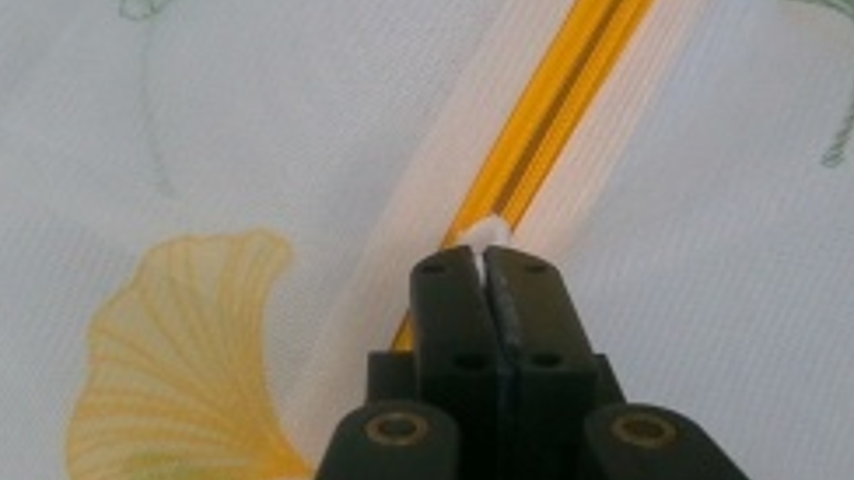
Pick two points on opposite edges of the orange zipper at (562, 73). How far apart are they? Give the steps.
True size ≈ 1.1 cm
Endpoints: (539, 60), (596, 93)
Apparent size = sqrt((596 - 539)^2 + (93 - 60)^2) = 66 px
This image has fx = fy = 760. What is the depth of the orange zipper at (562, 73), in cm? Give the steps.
Distance = focal length * true size / apparent size = 760 * 1.1 / 66 = 12.7 cm
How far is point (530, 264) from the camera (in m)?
0.098
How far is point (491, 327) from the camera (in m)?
0.086
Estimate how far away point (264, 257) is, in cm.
11.5
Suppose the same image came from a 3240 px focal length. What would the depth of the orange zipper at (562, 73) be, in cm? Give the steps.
Distance = focal length * true size / apparent size = 3240 * 1.1 / 66 = 54.0 cm
